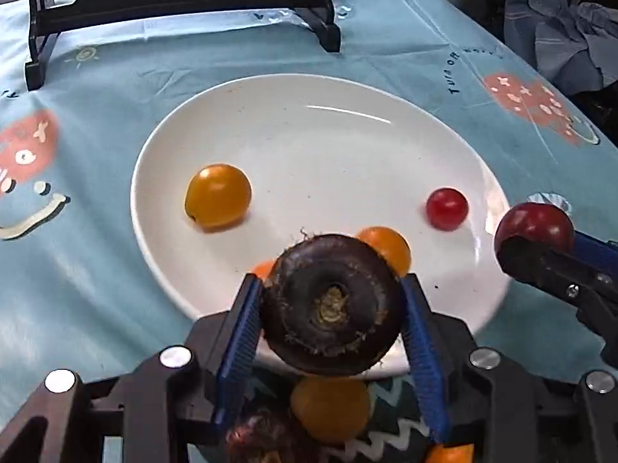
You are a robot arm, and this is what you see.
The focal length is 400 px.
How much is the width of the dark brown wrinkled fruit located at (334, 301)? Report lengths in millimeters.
39 millimeters
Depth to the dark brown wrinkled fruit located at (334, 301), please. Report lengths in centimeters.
10.5 centimeters
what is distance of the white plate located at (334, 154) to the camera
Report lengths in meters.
0.317 meters
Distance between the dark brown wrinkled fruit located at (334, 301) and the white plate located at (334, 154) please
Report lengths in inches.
8.6 inches
